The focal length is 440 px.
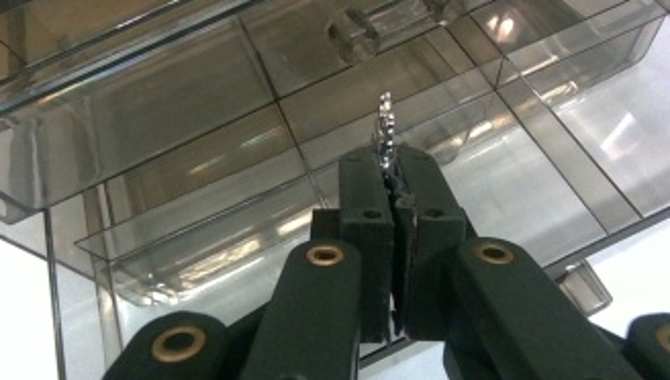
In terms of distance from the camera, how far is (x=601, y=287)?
10.7cm

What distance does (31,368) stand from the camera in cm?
17.7

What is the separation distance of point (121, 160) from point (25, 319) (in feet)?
0.390

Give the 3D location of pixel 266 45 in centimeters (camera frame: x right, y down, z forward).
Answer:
(-1.7, -3.5, 10.7)

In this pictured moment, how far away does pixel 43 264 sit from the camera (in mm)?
200

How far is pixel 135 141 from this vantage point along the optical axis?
0.114 meters

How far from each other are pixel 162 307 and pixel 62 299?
5.9cm

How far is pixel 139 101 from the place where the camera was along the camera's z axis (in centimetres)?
10.5

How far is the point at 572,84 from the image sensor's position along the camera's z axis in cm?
18.9

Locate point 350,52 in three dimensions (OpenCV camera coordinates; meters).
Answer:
(0.004, -0.036, 0.114)

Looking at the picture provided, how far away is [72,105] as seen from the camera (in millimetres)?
98

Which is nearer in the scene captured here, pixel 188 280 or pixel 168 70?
pixel 168 70

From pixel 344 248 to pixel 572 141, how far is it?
0.483 ft

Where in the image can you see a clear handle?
[399,11]

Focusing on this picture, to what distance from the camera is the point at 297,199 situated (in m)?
0.178

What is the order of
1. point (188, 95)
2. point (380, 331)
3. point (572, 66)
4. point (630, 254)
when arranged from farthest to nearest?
point (572, 66) → point (630, 254) → point (188, 95) → point (380, 331)

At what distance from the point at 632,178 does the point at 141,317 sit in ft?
0.649

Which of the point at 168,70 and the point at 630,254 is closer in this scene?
the point at 168,70
